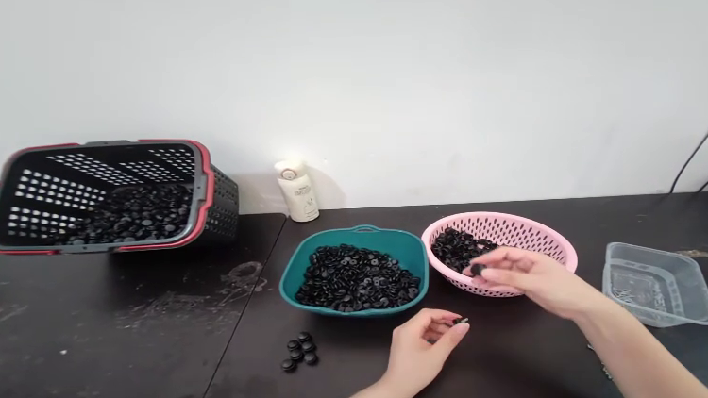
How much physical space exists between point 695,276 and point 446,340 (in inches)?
16.57

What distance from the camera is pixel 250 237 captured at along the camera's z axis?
66.9 centimetres

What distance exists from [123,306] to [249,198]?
0.373 meters

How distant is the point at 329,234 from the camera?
0.543 metres

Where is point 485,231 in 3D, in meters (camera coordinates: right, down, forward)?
(0.262, 0.086, 0.572)

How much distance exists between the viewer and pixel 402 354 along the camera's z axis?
12.24 inches

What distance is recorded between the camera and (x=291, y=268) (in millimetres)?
465

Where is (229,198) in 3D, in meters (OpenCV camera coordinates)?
(-0.263, 0.000, 0.664)

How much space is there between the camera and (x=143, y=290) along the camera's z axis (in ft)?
1.813

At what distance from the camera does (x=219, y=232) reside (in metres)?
0.585

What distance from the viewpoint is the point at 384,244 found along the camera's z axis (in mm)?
545

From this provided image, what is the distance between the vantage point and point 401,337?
1.060 feet

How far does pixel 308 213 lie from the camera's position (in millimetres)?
706

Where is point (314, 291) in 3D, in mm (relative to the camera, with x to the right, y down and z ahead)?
(-62, 193, 455)

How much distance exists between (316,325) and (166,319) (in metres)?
0.249
